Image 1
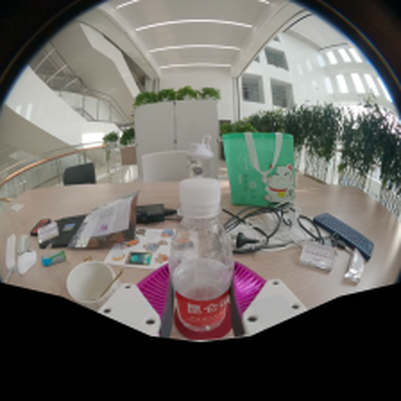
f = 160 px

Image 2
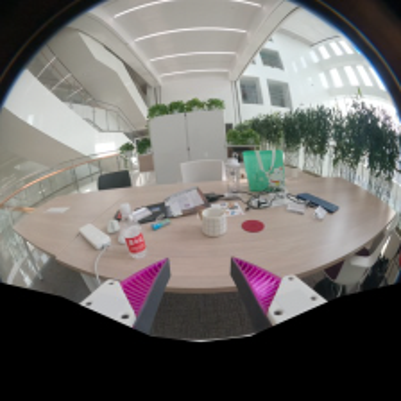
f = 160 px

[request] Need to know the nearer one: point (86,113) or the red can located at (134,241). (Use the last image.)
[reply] The red can located at (134,241).
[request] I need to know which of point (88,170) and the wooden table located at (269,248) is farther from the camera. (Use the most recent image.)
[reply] Point (88,170).
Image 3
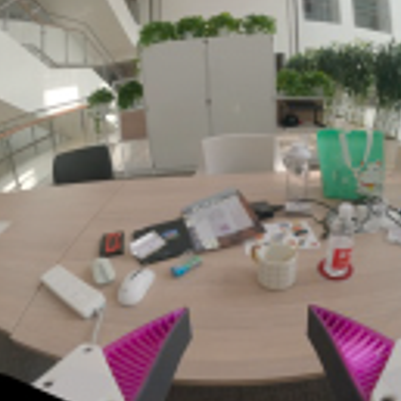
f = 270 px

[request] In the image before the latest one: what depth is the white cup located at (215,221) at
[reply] Roughly 0.54 m.
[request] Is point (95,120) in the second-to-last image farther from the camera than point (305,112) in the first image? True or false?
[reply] True.
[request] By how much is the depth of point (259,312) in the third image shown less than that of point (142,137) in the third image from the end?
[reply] 2.05 m.
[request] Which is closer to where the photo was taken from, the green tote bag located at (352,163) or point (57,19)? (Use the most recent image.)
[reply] The green tote bag located at (352,163).
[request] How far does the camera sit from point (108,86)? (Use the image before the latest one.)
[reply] Roughly 3.55 m.
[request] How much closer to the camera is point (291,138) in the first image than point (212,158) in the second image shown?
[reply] 2.74 m.
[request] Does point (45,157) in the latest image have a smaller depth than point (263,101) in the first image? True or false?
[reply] True.
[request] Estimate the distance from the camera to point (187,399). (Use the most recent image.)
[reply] Roughly 1.06 m.
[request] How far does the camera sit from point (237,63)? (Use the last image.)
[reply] Roughly 2.82 m.
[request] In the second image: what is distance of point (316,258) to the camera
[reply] Roughly 0.37 m.
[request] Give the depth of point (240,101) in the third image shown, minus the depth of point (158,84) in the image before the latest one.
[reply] -2.94 m.
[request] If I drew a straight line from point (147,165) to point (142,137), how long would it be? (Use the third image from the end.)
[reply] Roughly 2.04 m.
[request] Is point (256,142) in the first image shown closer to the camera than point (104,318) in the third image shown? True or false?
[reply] True.
